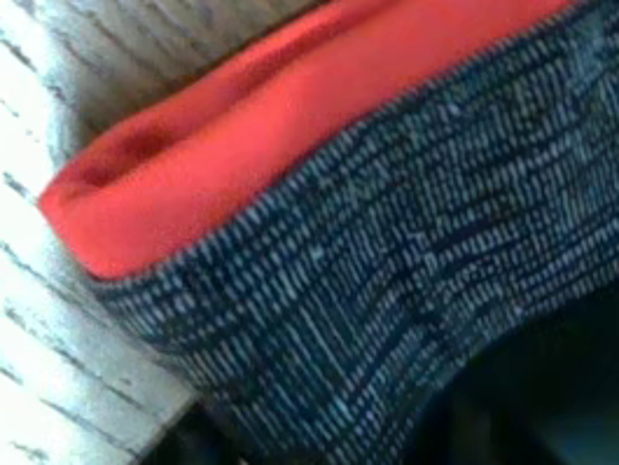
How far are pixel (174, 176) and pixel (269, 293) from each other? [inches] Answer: 0.6
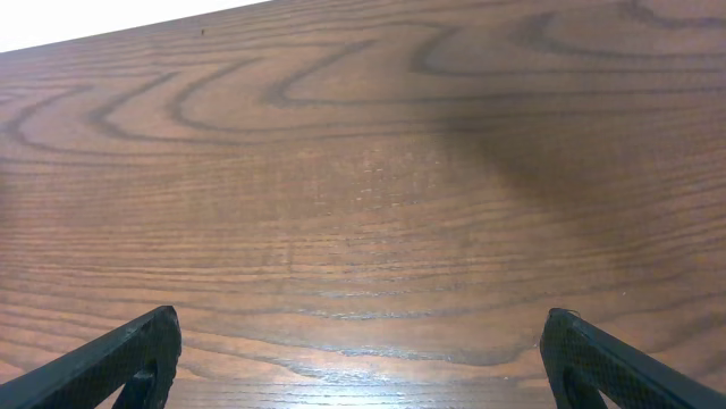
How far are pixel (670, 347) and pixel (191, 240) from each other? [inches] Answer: 14.6
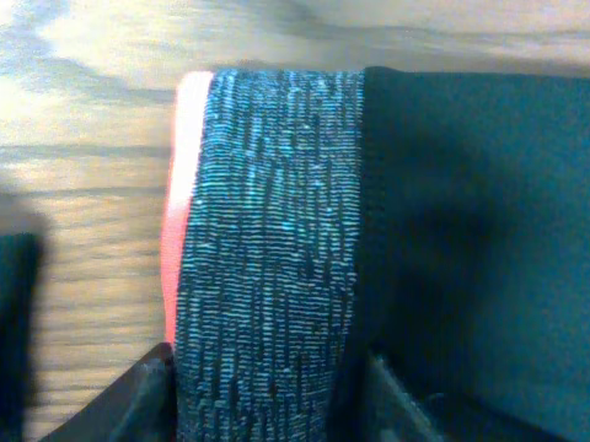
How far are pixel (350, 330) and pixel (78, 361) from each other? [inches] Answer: 3.4
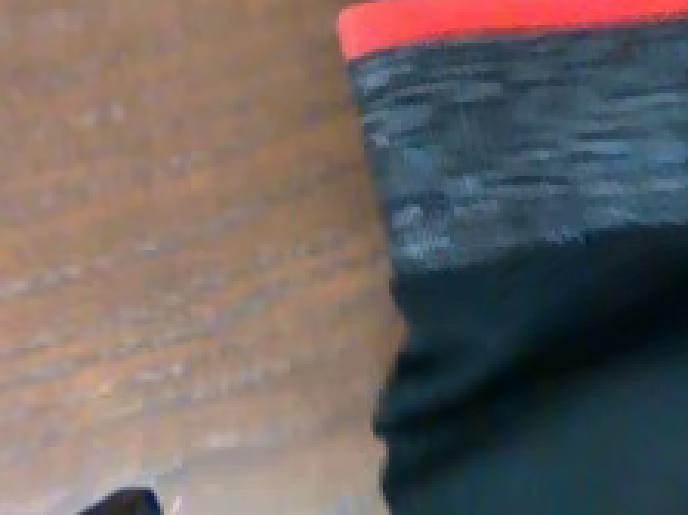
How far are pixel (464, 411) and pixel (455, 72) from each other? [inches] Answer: 2.4
